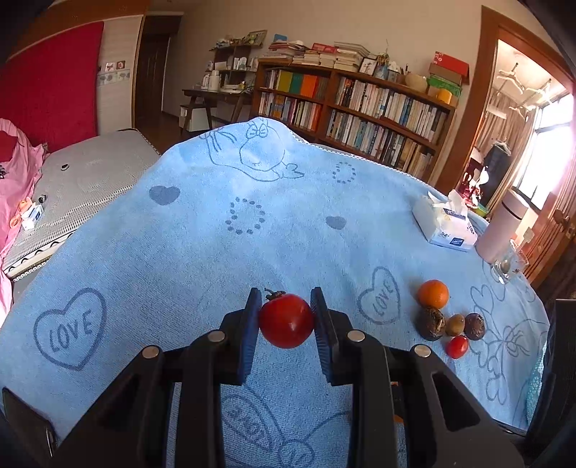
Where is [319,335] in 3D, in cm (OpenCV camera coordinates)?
(1.5, 4.4, 9.2)

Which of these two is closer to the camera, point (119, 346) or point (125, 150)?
point (119, 346)

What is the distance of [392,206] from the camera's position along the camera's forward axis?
0.379m

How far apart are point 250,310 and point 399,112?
141.6cm

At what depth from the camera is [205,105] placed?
2481 mm

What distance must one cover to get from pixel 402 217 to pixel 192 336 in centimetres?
37.0

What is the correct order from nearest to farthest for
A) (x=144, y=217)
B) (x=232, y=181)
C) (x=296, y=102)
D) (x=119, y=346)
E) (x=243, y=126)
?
(x=119, y=346) < (x=144, y=217) < (x=232, y=181) < (x=243, y=126) < (x=296, y=102)

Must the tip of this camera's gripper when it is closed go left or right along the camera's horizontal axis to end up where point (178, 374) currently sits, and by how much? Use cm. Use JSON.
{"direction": "left", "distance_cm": 3.9}

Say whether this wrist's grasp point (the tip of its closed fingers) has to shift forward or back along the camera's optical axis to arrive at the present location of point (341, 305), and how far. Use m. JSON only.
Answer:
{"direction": "forward", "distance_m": 0.077}

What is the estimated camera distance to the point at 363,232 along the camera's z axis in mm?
298

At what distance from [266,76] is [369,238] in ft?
6.529

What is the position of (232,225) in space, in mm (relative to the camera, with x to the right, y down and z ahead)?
(-62, -14, 252)

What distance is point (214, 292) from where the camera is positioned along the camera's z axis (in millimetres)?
187

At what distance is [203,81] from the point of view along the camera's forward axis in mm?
1931

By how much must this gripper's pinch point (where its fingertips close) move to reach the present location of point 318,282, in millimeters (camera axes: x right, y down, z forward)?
(34, 11, 94)

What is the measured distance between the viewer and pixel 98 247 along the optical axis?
14.4cm

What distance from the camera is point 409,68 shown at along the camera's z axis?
88.9cm

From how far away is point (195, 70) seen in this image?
252.2cm

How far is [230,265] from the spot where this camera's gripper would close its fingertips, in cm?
9.8

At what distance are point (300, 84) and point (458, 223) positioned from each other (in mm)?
1661

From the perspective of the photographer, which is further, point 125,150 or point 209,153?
point 125,150

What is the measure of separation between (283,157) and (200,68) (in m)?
3.369

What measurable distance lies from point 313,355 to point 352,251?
5.65 inches

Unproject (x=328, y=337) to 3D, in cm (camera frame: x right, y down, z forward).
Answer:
(1.6, 3.9, 7.9)

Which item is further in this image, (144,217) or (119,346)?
(144,217)

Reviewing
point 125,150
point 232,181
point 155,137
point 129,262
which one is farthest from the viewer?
point 155,137

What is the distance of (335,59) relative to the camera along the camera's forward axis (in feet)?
3.557
